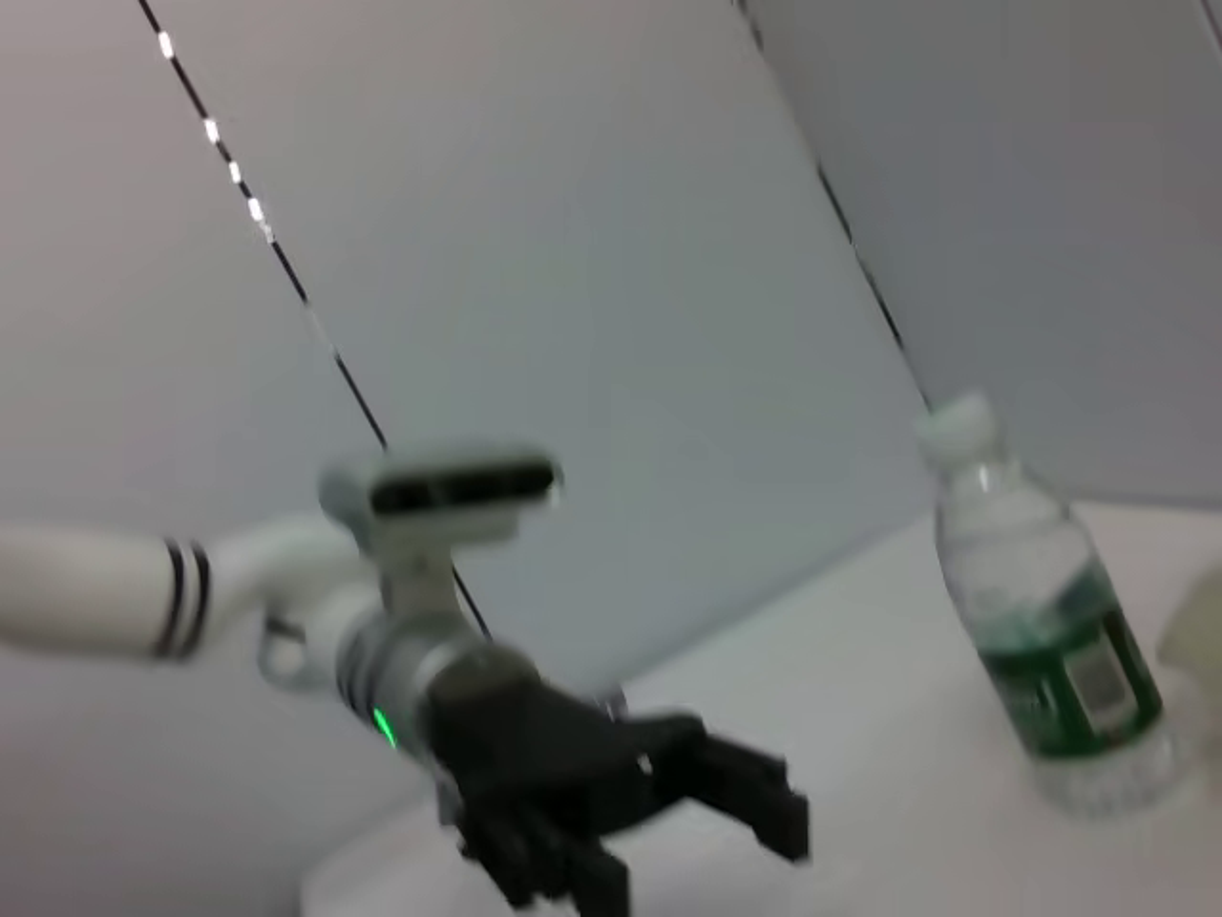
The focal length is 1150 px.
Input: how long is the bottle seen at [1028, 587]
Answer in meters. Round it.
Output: Approximately 0.18 meters
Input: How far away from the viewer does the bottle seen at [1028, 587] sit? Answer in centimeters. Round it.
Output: Approximately 45 centimeters
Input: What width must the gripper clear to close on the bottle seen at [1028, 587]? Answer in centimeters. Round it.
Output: Approximately 6 centimeters
